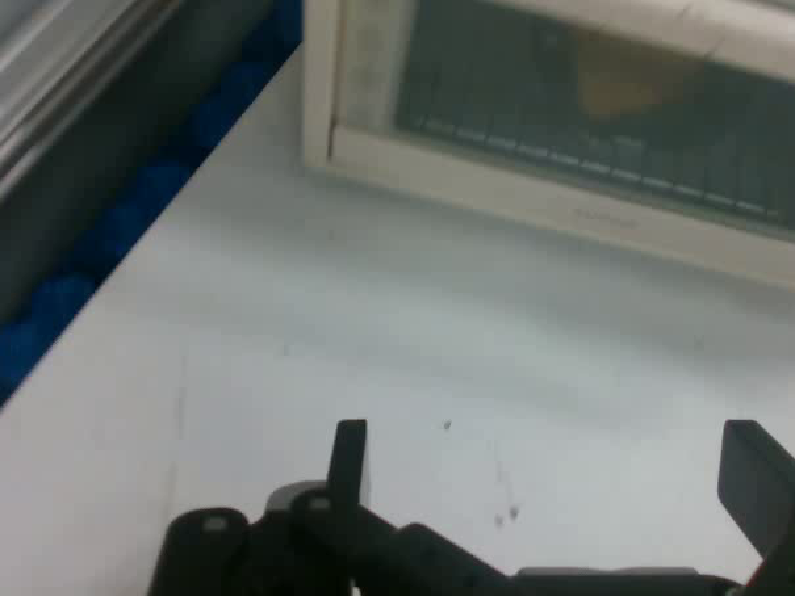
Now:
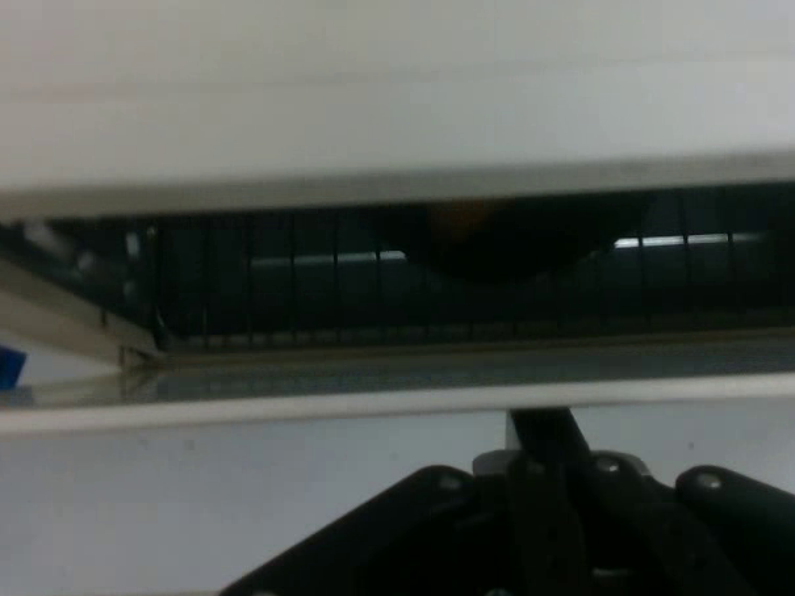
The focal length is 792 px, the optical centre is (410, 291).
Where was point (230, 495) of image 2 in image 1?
[363, 254]
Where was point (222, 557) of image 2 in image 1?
[348, 293]
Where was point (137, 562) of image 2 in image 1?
[283, 277]
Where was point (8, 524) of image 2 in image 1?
[190, 224]
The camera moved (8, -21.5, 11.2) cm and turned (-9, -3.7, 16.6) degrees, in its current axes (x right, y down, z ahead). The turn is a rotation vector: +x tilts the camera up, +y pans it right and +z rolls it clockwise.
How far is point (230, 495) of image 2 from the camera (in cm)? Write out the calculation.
In image 1: (363, 254)
Lens distortion: small
Corrected for the turn = (363, 254) rotated by (9, 3.7, -16.6) degrees = (386, 137)
Disparity in y = 137 - 495 = -358 px
Pixels from centre = 137 - 291 = -154 px
Depth = (focal length * move down - pixels from centre * move ahead) / disparity = (792 * (-21.5) - (-154) * 11.2) / (-358) = (-17028 - (-1724.8)) / (-358) = -15303.2 / (-358) = 42.7 cm
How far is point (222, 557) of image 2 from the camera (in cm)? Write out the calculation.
In image 1: (348, 293)
Lens distortion: small
Corrected for the turn = (348, 293) rotated by (9, 3.7, -16.6) degrees = (383, 180)
Disparity in y = 180 - 557 = -377 px
Pixels from centre = 180 - 291 = -111 px
Depth = (focal length * move down - pixels from centre * move ahead) / disparity = (792 * (-21.5) - (-111) * 11.2) / (-377) = (-17028 - (-1243.2)) / (-377) = -15784.8 / (-377) = 41.9 cm
